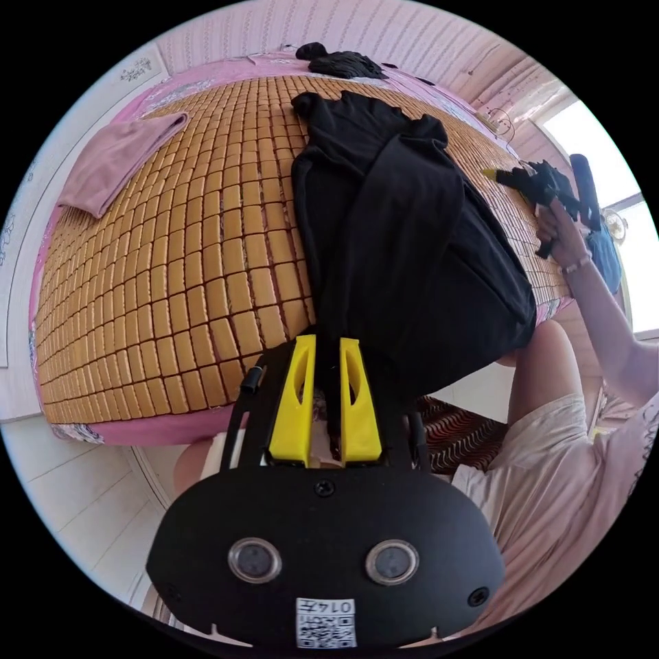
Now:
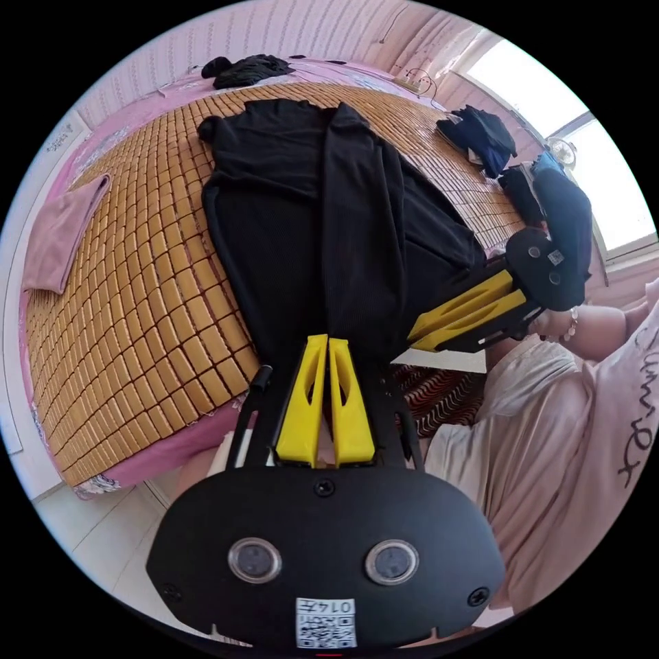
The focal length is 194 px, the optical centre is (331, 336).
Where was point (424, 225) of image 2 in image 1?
[495, 267]
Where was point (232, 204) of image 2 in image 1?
[324, 184]
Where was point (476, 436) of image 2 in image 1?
[493, 481]
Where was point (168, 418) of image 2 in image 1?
[187, 393]
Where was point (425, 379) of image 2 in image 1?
[444, 414]
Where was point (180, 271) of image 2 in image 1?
[250, 234]
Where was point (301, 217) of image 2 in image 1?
[392, 222]
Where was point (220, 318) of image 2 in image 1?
[285, 299]
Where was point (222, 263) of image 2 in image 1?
[302, 241]
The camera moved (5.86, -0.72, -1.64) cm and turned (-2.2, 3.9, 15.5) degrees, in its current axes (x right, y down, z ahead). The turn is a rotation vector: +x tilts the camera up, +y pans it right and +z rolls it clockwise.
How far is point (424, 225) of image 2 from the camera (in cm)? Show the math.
Same point in image 1: (495, 267)
Lens distortion: too large to triangulate
Depth by eye ≈ 26.5 cm
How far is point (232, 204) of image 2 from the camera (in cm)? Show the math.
Same point in image 1: (324, 184)
Lens distortion: too large to triangulate
Depth by eye ≈ 20.0 cm
